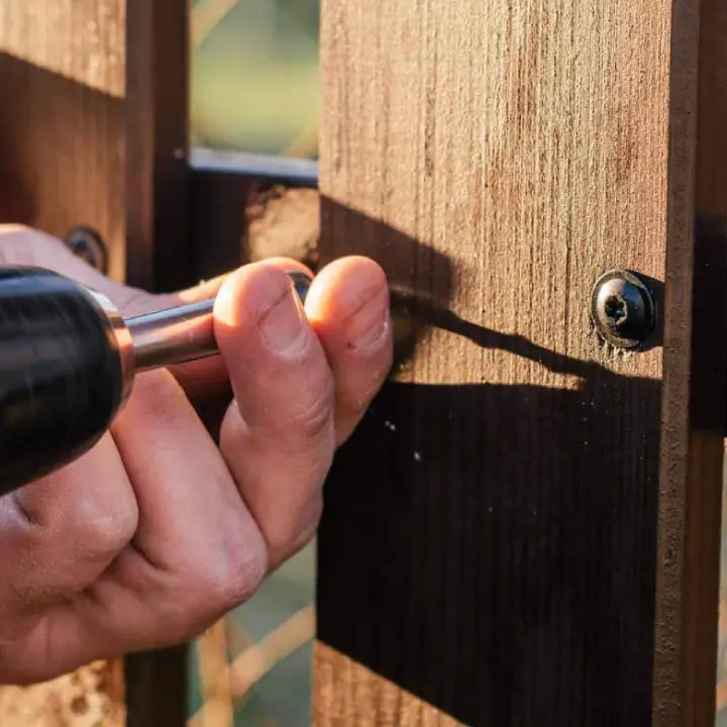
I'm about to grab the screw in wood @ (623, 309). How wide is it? 1.4 centimeters
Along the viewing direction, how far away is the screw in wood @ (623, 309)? 30.9 centimeters
